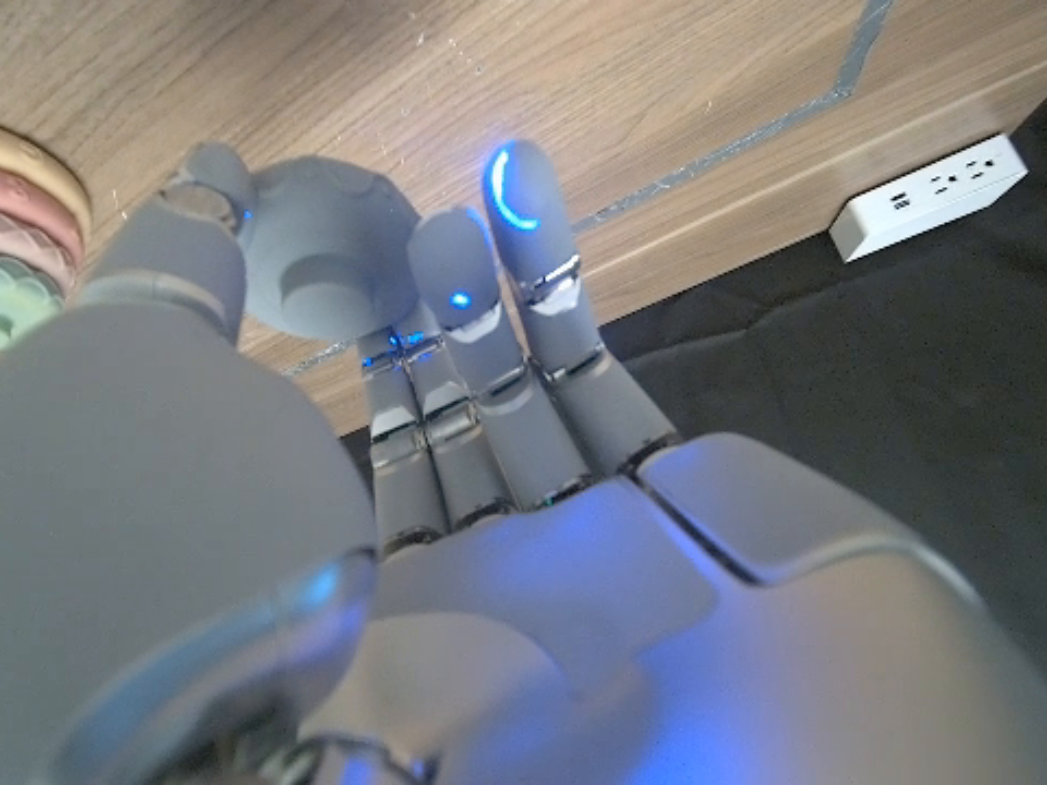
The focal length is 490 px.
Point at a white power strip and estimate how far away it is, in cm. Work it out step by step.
Location: (960, 184)
Opposite edges: (915, 170), (938, 224)
Size in the image = √((938 - 915)² + (224 - 170)²) = 59 px
True size ≈ 6.0 cm
Distance = focal length · true size / size in the image = 490 · 6.0 / 59 = 49.8 cm
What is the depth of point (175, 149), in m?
0.251
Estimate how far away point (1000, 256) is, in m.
0.509
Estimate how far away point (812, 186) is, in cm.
46.8
